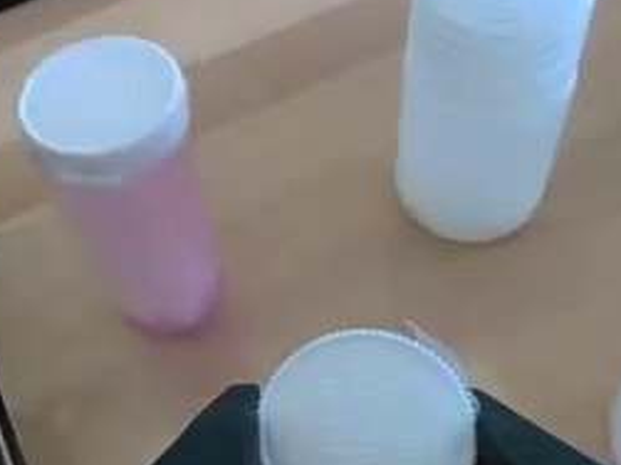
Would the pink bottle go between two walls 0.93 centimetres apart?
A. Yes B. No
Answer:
B. No
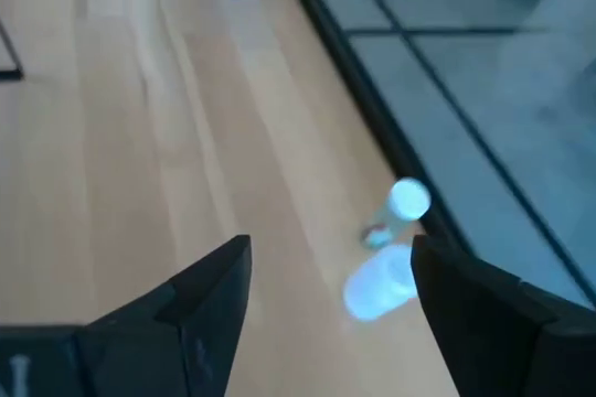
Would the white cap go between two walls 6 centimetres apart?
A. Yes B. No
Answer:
A. Yes
